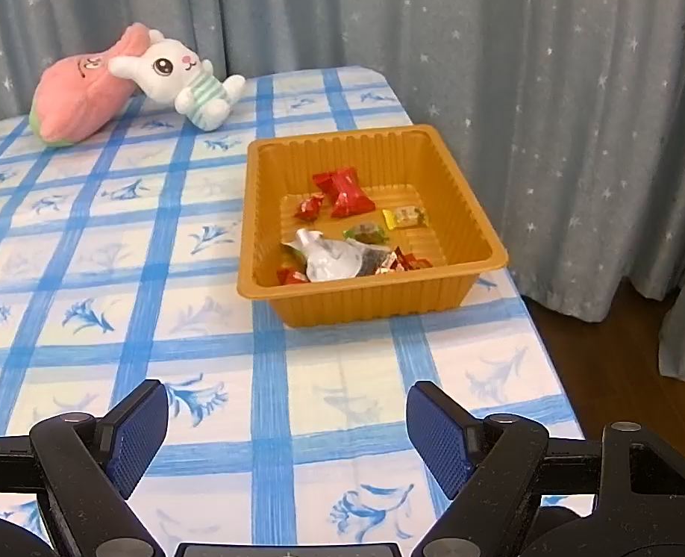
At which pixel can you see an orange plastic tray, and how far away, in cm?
[461,190], 51.5 cm

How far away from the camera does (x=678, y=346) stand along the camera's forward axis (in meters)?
1.304

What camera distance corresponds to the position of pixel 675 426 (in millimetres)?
1213

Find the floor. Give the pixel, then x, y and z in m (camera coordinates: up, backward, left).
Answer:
(662, 414), at (-0.352, -1.249, -0.837)

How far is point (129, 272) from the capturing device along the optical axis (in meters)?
0.546

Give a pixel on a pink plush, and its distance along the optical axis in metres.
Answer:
(80, 96), 0.733 metres

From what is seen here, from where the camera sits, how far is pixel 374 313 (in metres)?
0.473

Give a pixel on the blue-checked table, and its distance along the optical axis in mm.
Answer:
(43, 264), 563 mm

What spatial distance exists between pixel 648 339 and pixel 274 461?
1415mm

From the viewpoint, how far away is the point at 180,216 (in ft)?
2.038

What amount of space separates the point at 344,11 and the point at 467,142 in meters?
0.377

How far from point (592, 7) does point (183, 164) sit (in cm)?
90.7

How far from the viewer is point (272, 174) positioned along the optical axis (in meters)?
0.621

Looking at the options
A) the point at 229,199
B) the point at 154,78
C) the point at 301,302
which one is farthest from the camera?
the point at 154,78

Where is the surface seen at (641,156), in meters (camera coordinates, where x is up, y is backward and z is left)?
(0.274, -1.148, -0.702)

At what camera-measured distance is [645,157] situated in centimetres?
114.6

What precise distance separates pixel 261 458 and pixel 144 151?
54.2 cm

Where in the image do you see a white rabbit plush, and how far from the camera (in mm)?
[181, 78], 736 mm

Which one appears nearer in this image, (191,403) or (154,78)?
(191,403)

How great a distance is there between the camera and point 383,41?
3.362 ft

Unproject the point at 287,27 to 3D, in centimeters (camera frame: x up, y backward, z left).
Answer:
(44.8, -92.9, 9.2)
